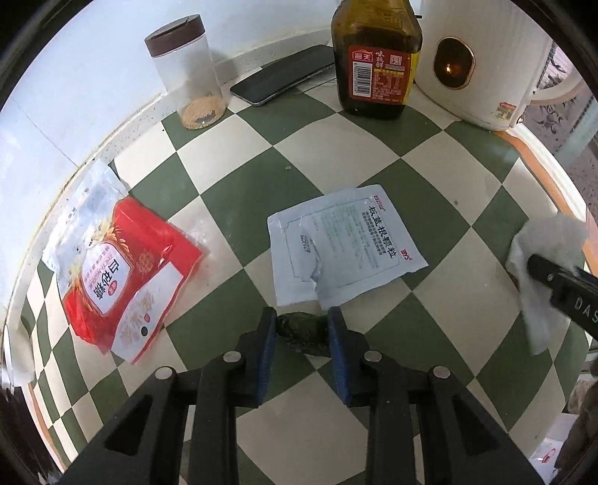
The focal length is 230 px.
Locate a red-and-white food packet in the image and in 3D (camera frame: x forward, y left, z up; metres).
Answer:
(116, 276), at (0.149, 0.152, -0.020)

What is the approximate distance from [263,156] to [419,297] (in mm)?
164

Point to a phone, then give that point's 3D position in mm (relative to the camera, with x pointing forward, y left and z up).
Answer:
[284, 80], at (212, 15, 199)

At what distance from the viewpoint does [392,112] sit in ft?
0.588

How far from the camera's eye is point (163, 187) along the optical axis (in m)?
0.187

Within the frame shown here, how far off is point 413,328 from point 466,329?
0.045 m

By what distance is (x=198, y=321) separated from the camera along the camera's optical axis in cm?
14.3

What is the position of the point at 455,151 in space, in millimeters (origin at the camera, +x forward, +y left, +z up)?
(172, -155, 100)

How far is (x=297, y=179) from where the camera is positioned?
6.78 inches

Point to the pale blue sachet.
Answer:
(342, 244)

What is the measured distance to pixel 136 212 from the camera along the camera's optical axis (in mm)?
170

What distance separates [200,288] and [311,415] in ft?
0.371

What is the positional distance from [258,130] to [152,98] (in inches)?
6.43

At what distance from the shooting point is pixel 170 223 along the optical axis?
0.171 metres

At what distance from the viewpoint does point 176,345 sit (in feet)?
0.454

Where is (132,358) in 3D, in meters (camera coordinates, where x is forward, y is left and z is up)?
(0.132, 0.130, -0.083)

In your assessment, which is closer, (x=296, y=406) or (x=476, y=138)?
(x=296, y=406)

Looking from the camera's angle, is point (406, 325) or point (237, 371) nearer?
point (237, 371)

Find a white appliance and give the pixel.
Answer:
(482, 60)

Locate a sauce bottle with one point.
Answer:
(376, 56)

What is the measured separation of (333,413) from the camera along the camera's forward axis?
117mm

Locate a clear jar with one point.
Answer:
(187,75)

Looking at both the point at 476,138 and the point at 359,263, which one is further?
the point at 476,138
